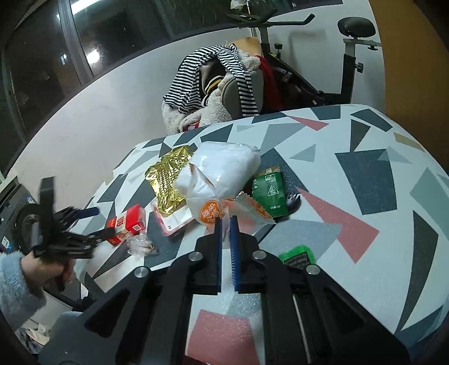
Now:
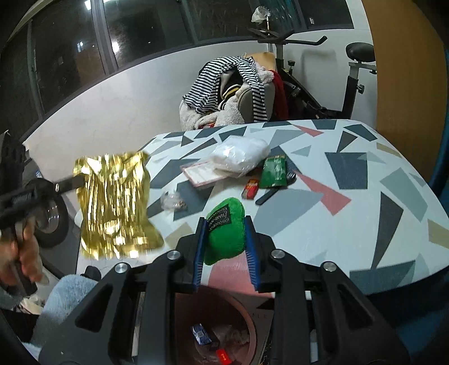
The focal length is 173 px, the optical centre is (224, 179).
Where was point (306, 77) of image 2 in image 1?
[296, 60]
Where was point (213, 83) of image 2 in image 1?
[193, 78]
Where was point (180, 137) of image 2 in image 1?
[159, 146]
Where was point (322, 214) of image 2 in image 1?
[340, 263]
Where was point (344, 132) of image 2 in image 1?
[353, 121]
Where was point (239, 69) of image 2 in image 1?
[220, 58]
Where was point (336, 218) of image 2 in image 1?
[360, 266]
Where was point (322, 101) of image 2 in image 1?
[317, 85]
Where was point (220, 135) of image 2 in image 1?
[202, 138]
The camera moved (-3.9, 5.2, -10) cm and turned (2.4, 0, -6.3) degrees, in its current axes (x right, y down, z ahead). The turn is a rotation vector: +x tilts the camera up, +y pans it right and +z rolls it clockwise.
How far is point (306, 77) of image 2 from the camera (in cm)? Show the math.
Same point in image 1: (296, 60)
Lens distortion: too large to triangulate
Depth ≈ 113.9 cm
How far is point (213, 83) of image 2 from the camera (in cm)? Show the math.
Same point in image 1: (193, 78)
Lens distortion: too large to triangulate
Depth ≈ 88.7 cm
